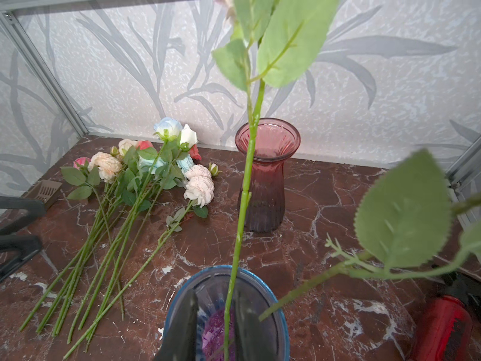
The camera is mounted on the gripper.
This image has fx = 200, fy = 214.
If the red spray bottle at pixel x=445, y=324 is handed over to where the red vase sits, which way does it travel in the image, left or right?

Left.

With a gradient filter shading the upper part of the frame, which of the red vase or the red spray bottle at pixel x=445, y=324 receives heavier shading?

The red vase.

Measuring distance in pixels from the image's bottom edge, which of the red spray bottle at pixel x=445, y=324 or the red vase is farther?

The red vase.

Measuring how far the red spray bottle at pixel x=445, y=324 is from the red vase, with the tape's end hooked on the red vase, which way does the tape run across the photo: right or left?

Right.

